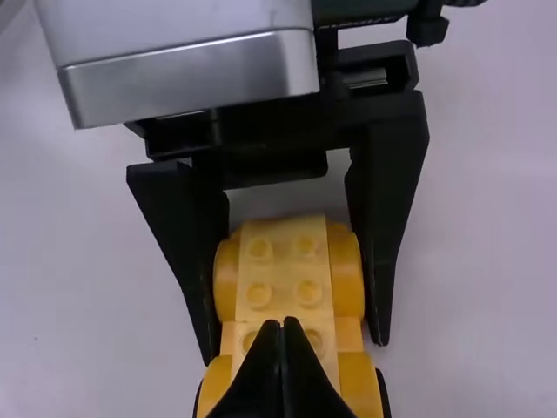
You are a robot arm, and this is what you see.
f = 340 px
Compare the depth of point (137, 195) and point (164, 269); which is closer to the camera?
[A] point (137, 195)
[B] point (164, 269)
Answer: A
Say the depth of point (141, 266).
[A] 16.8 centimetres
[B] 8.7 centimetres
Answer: A
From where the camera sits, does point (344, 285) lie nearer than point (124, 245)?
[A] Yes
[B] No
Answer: A
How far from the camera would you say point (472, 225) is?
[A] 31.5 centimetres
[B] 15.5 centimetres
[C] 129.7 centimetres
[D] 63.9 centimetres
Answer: B
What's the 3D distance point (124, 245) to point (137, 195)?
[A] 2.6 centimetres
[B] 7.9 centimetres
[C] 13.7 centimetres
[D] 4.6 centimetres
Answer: B
